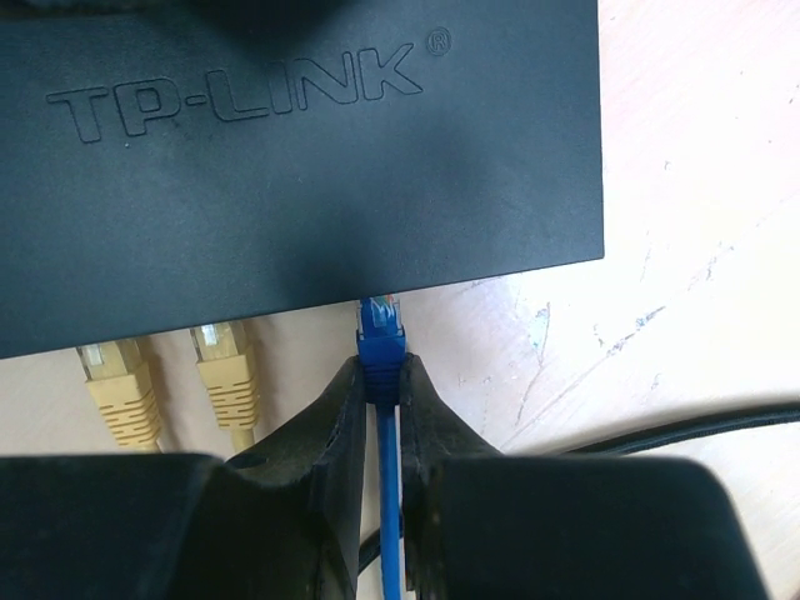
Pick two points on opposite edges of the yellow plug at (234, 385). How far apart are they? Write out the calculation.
Real size ~ 1.3 cm
Opposite edges: (207, 391), (256, 382)
Size in pixels = sqrt((256 - 207)**2 + (391 - 382)**2) = 50 px
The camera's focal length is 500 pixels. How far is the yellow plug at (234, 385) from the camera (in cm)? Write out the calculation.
Depth = focal length * real size / size in pixels = 500 * 1.3 / 50 = 13.0 cm
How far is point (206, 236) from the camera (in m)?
0.109
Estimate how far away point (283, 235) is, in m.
0.111
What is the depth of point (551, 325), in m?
0.154
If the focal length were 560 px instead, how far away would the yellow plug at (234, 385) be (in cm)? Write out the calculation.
Depth = focal length * real size / size in pixels = 560 * 1.3 / 50 = 14.6 cm
